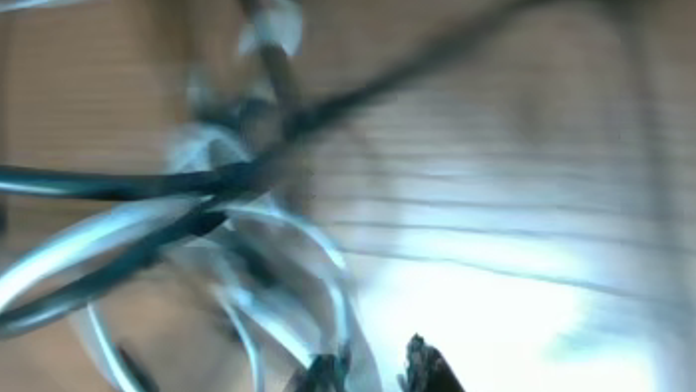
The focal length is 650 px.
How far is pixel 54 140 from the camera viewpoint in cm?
24.4

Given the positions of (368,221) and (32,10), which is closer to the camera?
(368,221)

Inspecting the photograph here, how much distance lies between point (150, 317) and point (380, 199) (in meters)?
0.105

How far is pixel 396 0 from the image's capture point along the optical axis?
0.626 feet

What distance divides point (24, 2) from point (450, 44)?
0.156 meters

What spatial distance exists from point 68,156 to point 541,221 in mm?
172

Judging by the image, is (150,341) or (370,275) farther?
(150,341)

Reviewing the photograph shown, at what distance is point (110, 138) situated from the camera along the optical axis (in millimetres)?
236

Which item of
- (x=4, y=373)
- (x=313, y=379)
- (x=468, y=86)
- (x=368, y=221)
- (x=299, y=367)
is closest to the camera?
(x=313, y=379)

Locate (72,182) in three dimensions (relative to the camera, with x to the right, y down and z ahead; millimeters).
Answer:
(-104, -5, 246)

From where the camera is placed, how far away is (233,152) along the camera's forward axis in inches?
8.67

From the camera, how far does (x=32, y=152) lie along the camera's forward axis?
249mm

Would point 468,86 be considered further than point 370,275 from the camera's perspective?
No

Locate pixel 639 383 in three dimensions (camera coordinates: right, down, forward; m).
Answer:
(0.088, 0.057, 0.194)

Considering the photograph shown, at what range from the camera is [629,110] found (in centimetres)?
17.7

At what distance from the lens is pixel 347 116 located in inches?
8.05

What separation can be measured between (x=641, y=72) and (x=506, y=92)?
0.120 ft

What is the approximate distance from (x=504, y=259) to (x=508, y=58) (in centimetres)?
6.1

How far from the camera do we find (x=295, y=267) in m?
0.222

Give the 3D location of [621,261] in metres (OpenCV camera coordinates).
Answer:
(0.080, 0.019, 0.187)

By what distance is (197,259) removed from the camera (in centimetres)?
23.4

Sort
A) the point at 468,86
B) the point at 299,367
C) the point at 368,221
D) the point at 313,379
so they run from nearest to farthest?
1. the point at 313,379
2. the point at 468,86
3. the point at 368,221
4. the point at 299,367

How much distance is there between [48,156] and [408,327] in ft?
0.492
